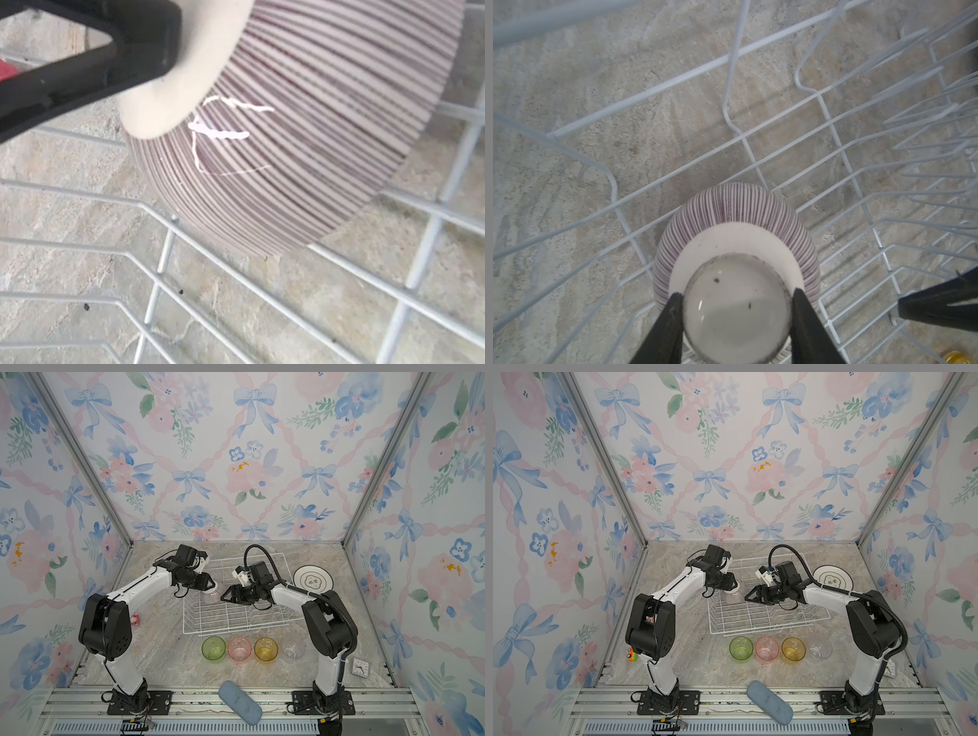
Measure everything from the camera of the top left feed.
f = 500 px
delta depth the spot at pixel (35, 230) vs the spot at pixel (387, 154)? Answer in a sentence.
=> Depth difference is 0.266 m.
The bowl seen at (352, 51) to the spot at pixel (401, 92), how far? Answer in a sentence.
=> It comes to 0.014 m.
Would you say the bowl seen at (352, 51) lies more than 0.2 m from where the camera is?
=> No.
